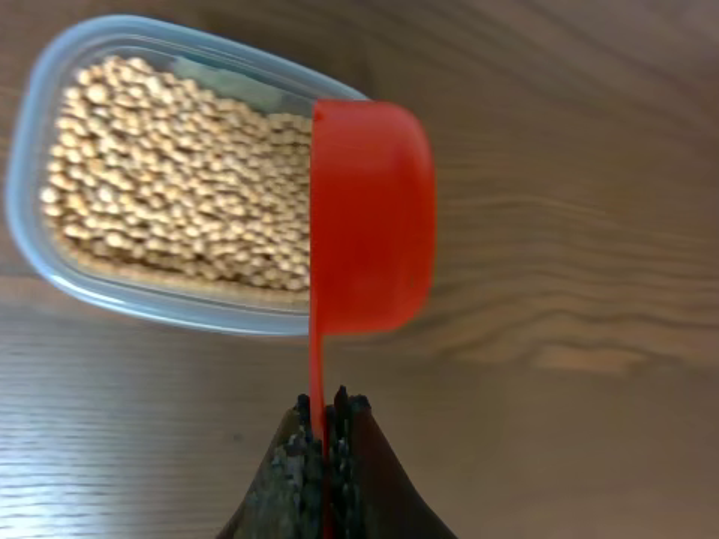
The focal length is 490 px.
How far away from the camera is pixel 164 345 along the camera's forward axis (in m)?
0.262

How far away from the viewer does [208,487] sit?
0.908 feet

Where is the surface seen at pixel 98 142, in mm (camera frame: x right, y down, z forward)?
(-108, -52, 190)

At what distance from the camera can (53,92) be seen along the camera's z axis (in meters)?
0.174

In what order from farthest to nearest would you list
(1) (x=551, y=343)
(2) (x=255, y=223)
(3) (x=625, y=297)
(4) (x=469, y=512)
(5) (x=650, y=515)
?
(5) (x=650, y=515)
(3) (x=625, y=297)
(1) (x=551, y=343)
(4) (x=469, y=512)
(2) (x=255, y=223)

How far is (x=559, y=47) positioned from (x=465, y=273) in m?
0.184

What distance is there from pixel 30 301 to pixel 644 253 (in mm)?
446

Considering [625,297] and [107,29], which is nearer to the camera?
[107,29]

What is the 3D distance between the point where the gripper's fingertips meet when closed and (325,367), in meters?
0.212

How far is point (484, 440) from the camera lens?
363mm

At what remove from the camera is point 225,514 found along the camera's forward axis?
0.282 metres

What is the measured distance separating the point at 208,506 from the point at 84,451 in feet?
0.257

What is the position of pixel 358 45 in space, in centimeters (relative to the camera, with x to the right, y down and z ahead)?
(-0.1, -13.9, 30.1)

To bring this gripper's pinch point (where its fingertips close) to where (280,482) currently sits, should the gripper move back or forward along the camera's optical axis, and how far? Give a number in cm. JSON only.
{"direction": "back", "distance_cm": 2.6}

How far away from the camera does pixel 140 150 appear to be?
7.89 inches

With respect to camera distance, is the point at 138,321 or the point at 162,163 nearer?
the point at 162,163

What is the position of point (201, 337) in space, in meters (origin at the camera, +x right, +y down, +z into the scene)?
(-0.090, 0.039, 0.270)

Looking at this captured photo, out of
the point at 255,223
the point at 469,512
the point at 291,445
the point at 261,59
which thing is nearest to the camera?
the point at 291,445

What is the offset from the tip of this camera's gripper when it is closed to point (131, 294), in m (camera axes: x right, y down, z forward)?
(-0.085, -0.024, 0.099)

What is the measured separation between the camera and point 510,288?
0.364 m

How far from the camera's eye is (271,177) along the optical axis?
0.236 m

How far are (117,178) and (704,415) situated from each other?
0.524 m

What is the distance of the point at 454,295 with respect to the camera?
34.3cm

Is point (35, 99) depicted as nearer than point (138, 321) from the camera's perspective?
Yes

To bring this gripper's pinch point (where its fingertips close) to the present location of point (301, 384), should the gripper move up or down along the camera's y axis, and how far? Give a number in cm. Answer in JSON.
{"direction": "down", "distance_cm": 3.6}

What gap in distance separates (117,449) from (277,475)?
23.0 cm

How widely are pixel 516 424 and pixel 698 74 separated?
336 millimetres
